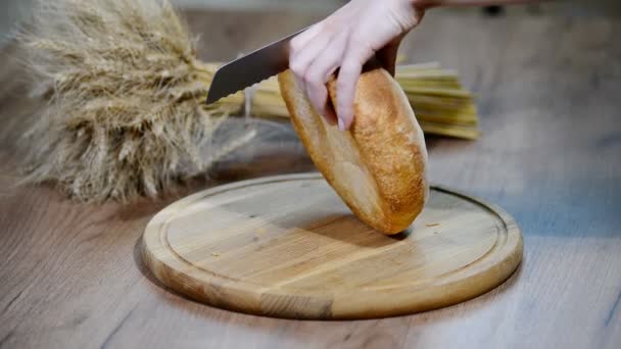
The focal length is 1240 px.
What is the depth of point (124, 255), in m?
1.182
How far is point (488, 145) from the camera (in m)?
1.512
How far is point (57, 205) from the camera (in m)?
1.330
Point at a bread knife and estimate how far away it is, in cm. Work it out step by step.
Location: (250, 68)
Edge pixels: (207, 94), (306, 28)
Size in pixels = sqrt((306 - 207)^2 + (94 - 28)^2) = 119 px
Real size: about 11.3 cm
Distance from the camera = focal length * real size / size in pixels = 1240 * 11.3 / 119 = 117.7 cm
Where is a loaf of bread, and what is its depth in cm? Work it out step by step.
Location: (368, 149)
Edge pixels: (290, 71), (413, 220)
Size in pixels = sqrt((413 - 290)^2 + (220 - 71)^2) = 193 px
Real size: about 17.4 cm
Distance from the camera = focal length * real size / size in pixels = 1240 * 17.4 / 193 = 111.8 cm
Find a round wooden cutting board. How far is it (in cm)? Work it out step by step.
Location: (327, 250)
Edge pixels: (143, 244), (520, 259)
Size in pixels = sqrt((520 - 143)^2 + (259 - 244)^2) = 377 px
Real size: about 34.3 cm
Distance from the camera = focal length * real size / size in pixels = 1240 * 34.3 / 377 = 112.8 cm
